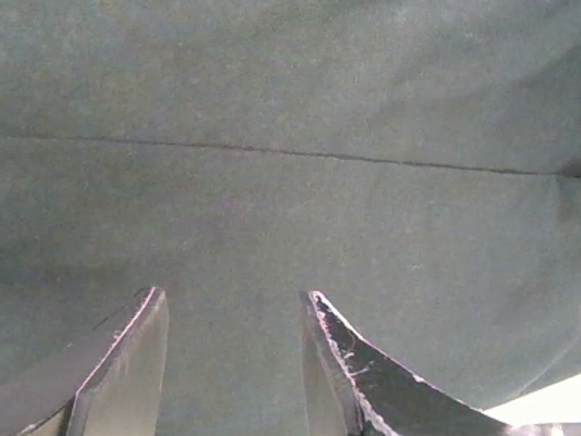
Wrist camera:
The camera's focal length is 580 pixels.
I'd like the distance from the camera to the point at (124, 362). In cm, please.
9.7

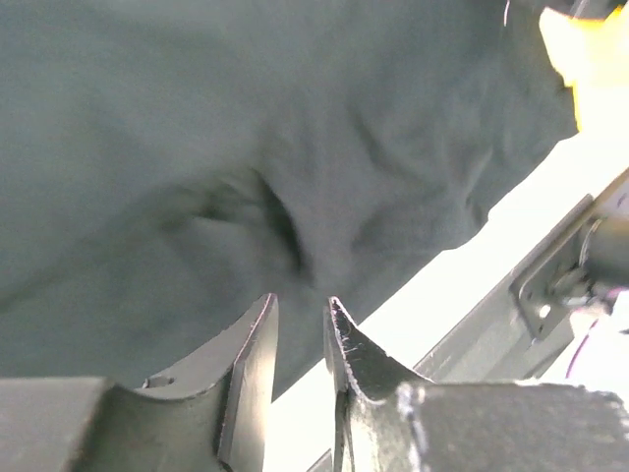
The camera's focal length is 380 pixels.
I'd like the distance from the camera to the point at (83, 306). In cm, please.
18.4

